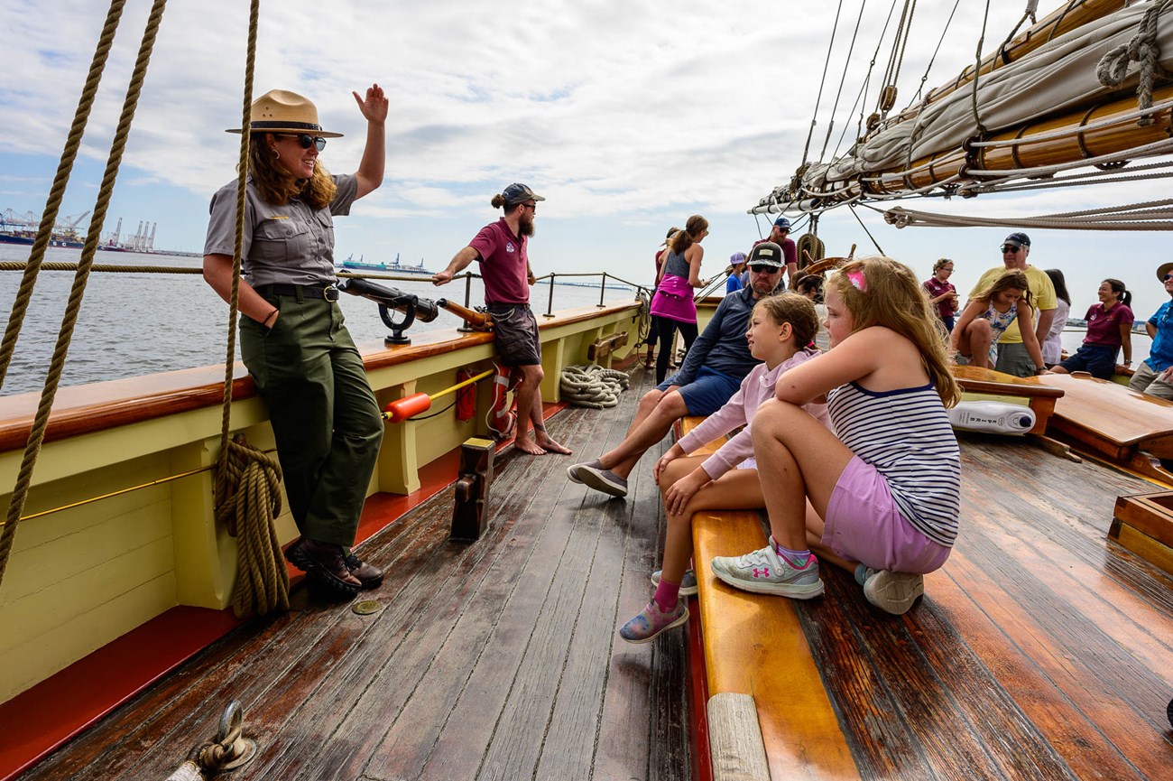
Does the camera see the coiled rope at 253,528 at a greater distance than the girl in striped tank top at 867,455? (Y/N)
Y
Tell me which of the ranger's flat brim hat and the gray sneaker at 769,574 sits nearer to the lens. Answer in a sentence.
Checking the ranger's flat brim hat against the gray sneaker at 769,574, the one with less depth is the gray sneaker.
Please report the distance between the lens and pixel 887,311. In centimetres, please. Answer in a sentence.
The distance from the camera to pixel 887,311 is 172 centimetres.
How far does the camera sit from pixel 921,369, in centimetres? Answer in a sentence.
Pixel 921,369 appears at a camera distance of 170 centimetres.
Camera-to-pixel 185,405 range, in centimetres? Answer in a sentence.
The distance from the camera to pixel 185,405 is 198 centimetres.
